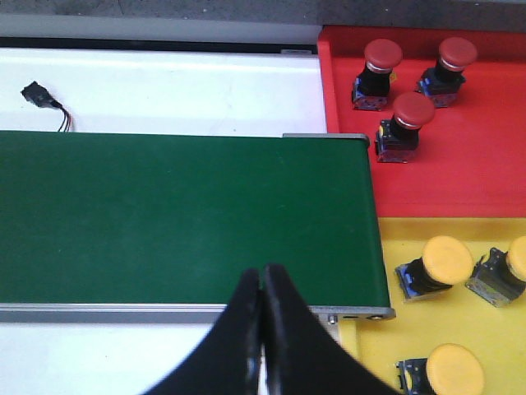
Question: left or right: gripper position relative to the red tray at (477, 173) in the image?
1: left
2: right
Answer: 1

Question: On the screen, to get to the yellow tray at (486, 345), which vertical direction does the red tray at (477, 173) need to take?
1: down
2: up
Answer: 1

Question: gripper close to the yellow tray at (486, 345): should it move right or left to line up?
1: right
2: left
Answer: 1

